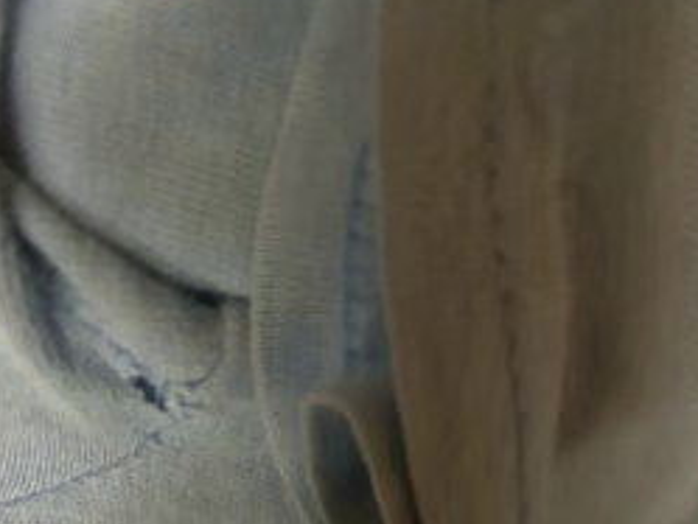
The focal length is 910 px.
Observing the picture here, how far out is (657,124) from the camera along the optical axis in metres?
0.080

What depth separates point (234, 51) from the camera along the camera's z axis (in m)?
0.087

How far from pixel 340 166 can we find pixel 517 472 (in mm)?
33

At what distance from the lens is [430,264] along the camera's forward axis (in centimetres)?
8.3

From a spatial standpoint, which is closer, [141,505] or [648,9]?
[648,9]

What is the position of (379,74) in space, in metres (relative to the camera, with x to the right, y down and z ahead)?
(0.003, -0.017, 0.082)

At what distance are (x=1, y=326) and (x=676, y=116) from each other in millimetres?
68

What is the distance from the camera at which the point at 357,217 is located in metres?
0.085

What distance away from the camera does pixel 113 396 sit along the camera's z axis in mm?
96

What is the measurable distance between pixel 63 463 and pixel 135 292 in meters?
0.021

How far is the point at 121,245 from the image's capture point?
0.092 meters

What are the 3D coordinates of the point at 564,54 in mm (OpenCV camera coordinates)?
(20, -19, 81)

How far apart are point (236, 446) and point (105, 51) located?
1.57 inches

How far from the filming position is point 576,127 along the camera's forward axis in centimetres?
8.3

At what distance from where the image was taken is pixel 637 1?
3.10 inches

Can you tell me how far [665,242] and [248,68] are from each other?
0.042 m

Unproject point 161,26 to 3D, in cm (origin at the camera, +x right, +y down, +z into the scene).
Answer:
(-1.7, -2.1, 8.7)

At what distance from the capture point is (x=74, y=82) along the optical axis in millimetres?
89
